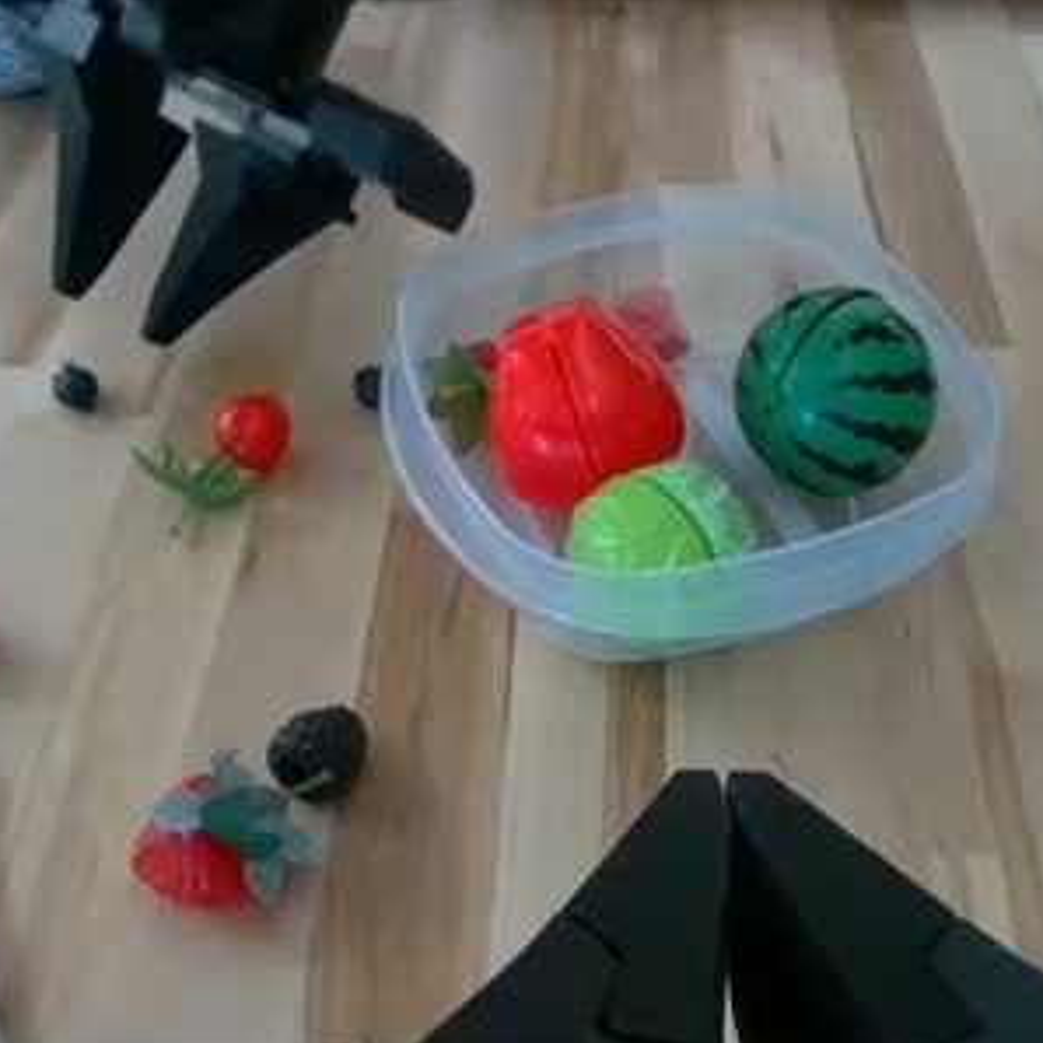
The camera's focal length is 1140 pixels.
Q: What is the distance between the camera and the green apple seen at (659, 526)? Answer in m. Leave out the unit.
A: 0.301
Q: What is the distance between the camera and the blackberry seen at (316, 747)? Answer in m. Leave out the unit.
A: 0.294
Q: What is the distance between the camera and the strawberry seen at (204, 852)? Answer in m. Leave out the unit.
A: 0.274
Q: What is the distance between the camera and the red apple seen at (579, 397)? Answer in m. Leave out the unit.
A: 0.328
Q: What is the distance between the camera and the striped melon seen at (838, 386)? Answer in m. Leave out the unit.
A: 0.319
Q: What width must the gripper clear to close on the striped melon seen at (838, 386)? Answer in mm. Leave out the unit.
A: 56
